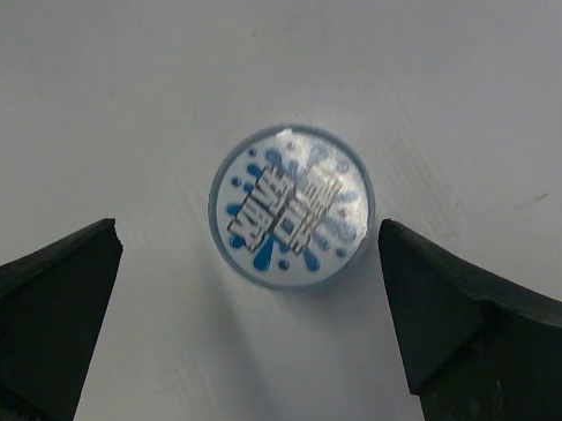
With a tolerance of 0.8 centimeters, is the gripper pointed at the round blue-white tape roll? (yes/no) no
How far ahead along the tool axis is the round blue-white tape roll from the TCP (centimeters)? 1.9 centimeters
